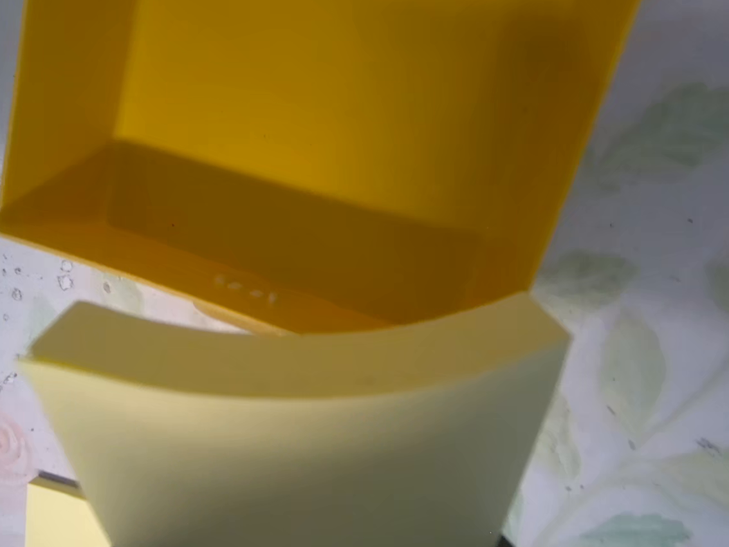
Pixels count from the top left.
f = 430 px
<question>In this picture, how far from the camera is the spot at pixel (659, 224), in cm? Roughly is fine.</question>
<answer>Looking through the camera, the spot at pixel (659, 224) is about 20 centimeters away.</answer>
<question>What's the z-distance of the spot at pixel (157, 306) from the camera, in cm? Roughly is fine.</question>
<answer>Along the camera's viewing axis, the spot at pixel (157, 306) is 21 centimeters out.</answer>
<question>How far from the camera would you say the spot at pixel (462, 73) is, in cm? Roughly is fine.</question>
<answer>The camera sees the spot at pixel (462, 73) at a depth of 19 centimeters.</answer>
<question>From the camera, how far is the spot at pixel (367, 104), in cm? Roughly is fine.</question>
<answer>The z-distance from the camera to the spot at pixel (367, 104) is 19 centimeters.</answer>
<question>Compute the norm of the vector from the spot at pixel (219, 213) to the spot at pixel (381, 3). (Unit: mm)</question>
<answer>The real-world distance between the spot at pixel (219, 213) and the spot at pixel (381, 3) is approximately 109 millimeters.</answer>
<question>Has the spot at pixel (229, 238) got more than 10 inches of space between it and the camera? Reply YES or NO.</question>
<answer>NO</answer>
